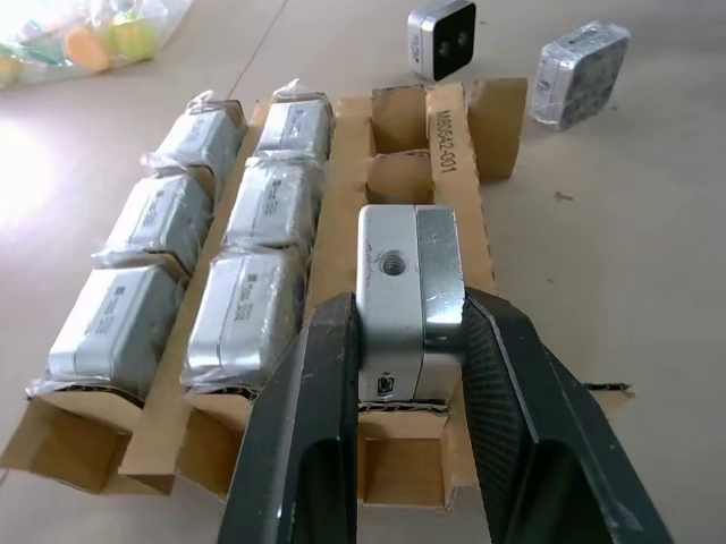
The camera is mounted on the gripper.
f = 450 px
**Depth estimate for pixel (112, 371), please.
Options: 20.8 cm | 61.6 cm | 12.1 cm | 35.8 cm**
12.1 cm

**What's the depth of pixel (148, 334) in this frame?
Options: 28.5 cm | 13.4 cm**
13.4 cm

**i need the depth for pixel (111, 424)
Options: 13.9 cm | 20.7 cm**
13.9 cm

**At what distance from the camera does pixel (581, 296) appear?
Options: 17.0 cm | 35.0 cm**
17.0 cm

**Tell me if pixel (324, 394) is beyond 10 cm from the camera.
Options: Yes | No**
No

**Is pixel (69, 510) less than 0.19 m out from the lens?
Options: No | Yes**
Yes

